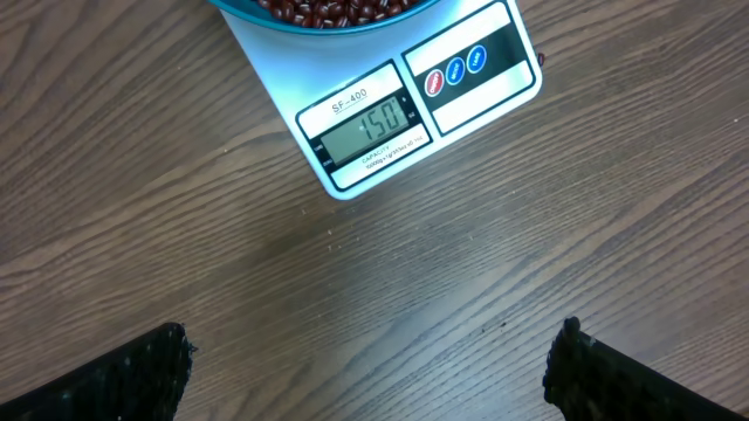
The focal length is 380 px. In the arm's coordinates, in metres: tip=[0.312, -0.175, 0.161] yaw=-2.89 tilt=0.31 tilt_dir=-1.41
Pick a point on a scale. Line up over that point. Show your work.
Scale: at (398, 117)
Going straight down, the gripper lands at: (368, 224)
Gap right in the image ≈ 0.018 m
Gap up in the image ≈ 0.071 m
Image right, in the arm's axes = (cos(yaw), sin(yaw)) = (cos(-2.89), sin(-2.89)) = (-0.969, -0.249)
Image up, in the arm's axes = (-sin(yaw), cos(yaw)) = (0.249, -0.969)
Move = gap right · image right + gap up · image up = 0.018 · (-0.969, -0.249) + 0.071 · (0.249, -0.969) = (0.000, -0.073) m
New position = tip + move = (0.312, -0.175) + (0.000, -0.073) = (0.312, -0.248) m
Distance to move = √(0.000² + (-0.073)²) = 0.073 m
Already lined up (within 0.02 m)? 0.073 ≥ 0.02, so no
